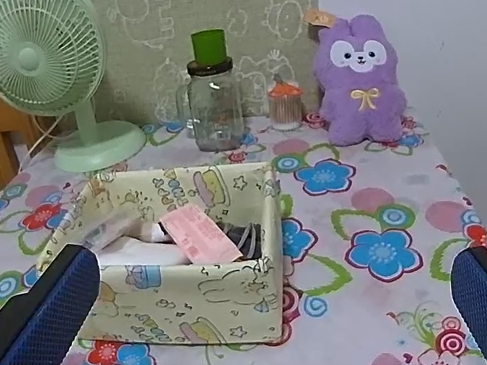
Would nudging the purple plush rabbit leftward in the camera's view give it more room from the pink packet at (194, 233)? no
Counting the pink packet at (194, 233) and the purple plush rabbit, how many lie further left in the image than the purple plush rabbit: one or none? one
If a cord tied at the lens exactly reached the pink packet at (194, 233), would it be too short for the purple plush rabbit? yes
